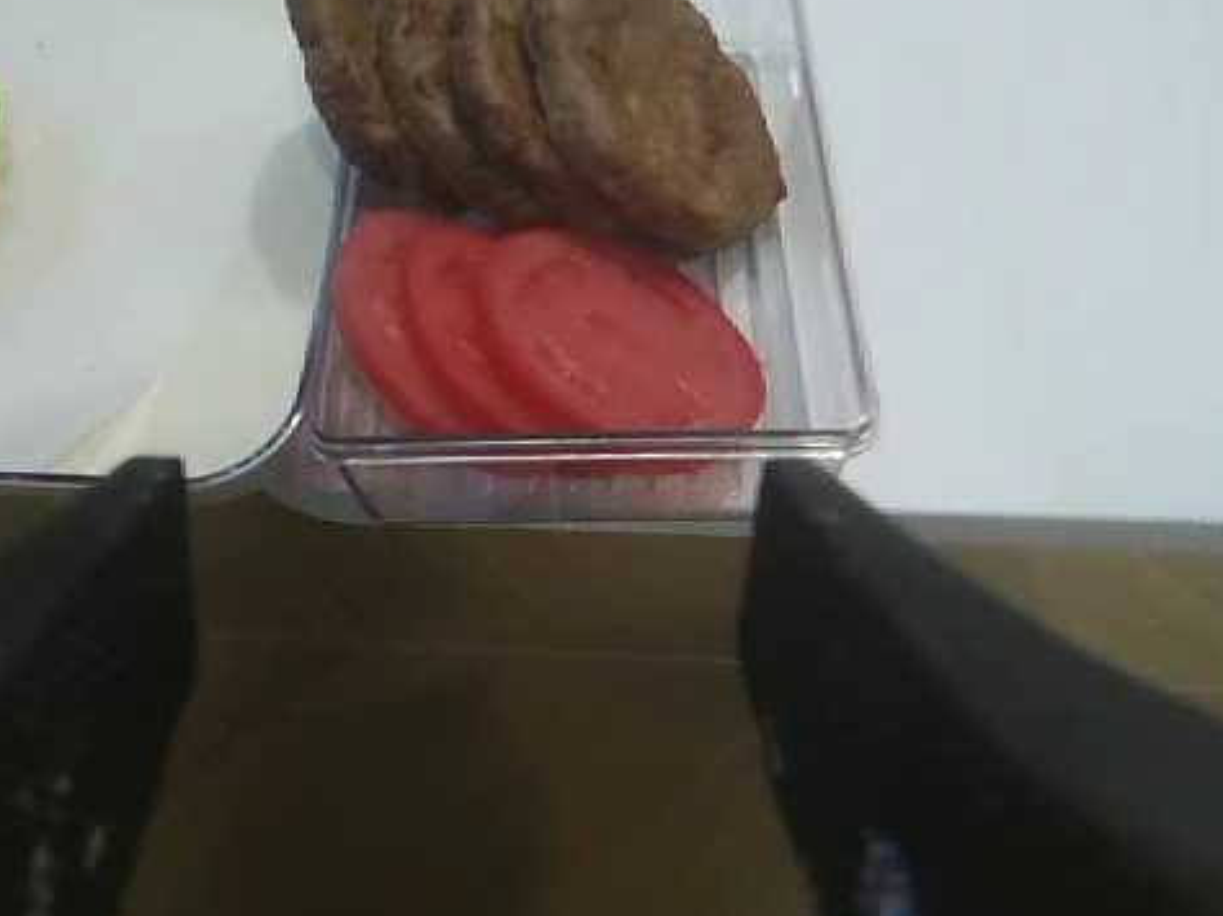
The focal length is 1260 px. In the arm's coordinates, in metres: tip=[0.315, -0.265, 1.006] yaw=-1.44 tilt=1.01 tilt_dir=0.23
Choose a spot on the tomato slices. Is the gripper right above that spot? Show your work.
Tomato slices: at (545, 331)
Where the gripper would land: (603, 909)
Gap right in the image ≈ -0.003 m
Gap up in the image ≈ 0.123 m
Image right, in the arm's axes = (cos(yaw), sin(yaw)) = (cos(-1.44), sin(-1.44)) = (0.130, -0.991)
Image up, in the arm's axes = (-sin(yaw), cos(yaw)) = (0.991, 0.130)
Move = gap right * image right + gap up * image up = -0.003 * (0.130, -0.991) + 0.123 * (0.991, 0.130) = (0.122, 0.019) m
Target = tip + move = (0.315, -0.265) + (0.122, 0.019) = (0.437, -0.246) m
Distance to move = sqrt(0.122^2 + 0.019^2) = 0.123 m
Lined up (within 0.02 m)? 0.123 >= 0.02, so no
